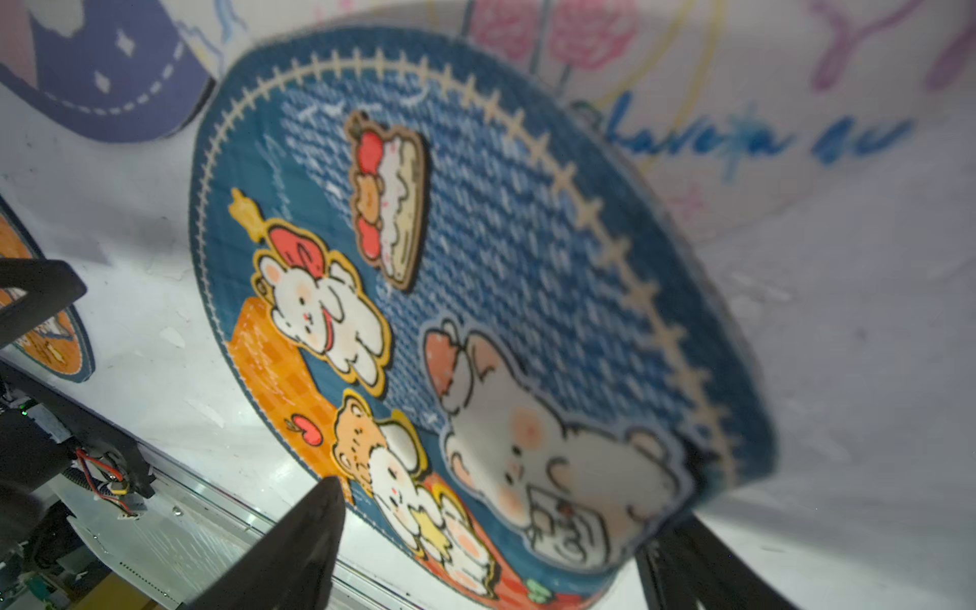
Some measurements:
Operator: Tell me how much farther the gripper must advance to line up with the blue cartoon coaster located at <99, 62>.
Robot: 53 millimeters.
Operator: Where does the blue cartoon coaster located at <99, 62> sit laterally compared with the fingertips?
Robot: Left by 111 millimeters.
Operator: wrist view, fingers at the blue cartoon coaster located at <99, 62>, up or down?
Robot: Up.
